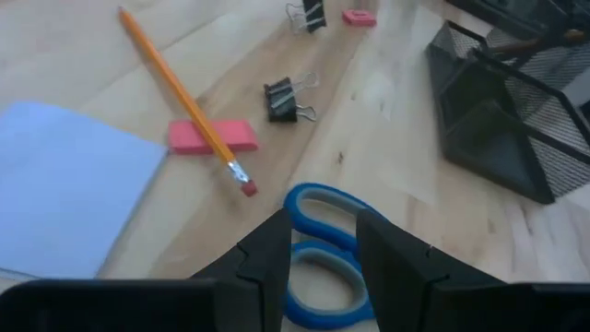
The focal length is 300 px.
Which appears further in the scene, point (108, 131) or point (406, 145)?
point (406, 145)

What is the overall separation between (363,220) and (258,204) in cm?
7.6

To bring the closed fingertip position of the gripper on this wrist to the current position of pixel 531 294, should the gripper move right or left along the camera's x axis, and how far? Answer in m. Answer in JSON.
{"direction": "right", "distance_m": 0.018}

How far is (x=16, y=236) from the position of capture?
111mm

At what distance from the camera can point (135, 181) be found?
141 mm

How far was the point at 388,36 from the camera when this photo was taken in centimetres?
36.3

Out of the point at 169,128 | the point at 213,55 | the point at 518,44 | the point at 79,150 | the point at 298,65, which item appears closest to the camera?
the point at 79,150

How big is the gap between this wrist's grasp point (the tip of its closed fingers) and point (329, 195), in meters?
0.056

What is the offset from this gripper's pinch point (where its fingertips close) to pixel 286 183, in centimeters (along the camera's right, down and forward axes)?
(-1.6, -0.9, 6.5)

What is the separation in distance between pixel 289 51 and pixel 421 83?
14.8 centimetres

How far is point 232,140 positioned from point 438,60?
0.867ft

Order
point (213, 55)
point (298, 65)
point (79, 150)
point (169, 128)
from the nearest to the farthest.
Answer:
point (79, 150)
point (169, 128)
point (213, 55)
point (298, 65)

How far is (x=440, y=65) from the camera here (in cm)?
31.4

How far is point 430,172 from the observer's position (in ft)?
0.738

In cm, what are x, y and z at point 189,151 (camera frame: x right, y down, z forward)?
(-5.8, -0.9, 16.3)

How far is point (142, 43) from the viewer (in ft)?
0.665

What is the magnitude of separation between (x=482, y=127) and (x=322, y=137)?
0.119 m

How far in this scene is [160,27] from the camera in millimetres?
227

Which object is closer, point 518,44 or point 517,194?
point 517,194

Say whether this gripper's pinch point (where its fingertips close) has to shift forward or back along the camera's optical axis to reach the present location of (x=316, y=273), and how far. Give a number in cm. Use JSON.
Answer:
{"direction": "forward", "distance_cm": 3.7}

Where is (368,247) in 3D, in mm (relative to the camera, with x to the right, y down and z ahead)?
(22, 24, 91)

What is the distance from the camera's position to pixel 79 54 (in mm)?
183

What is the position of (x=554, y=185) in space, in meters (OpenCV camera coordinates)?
(0.210, 0.015, 0.239)

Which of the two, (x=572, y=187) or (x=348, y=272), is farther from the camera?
(x=572, y=187)

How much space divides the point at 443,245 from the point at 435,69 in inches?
8.41

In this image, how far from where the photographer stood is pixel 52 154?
0.440 ft

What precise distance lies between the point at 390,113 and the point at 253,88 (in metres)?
0.119
